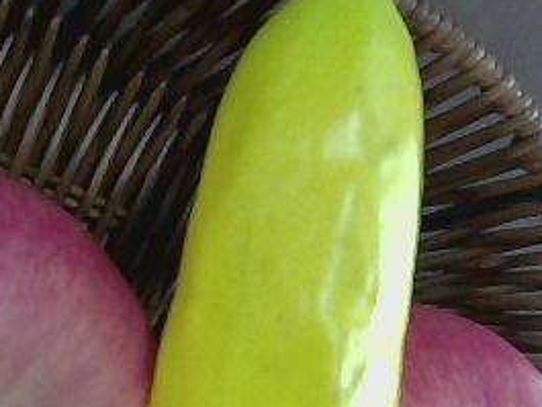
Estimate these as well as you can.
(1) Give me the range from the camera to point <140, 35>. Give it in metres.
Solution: I'd estimate 0.197 m.
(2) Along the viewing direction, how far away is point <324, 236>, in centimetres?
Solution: I'd say 14.2 cm.
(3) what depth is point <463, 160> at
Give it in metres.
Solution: Estimated at 0.216 m.
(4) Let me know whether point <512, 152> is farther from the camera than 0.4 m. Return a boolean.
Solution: false
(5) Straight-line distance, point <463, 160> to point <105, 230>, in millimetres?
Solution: Roughly 82 mm.
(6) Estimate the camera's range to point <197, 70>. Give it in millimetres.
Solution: Approximately 205 mm.
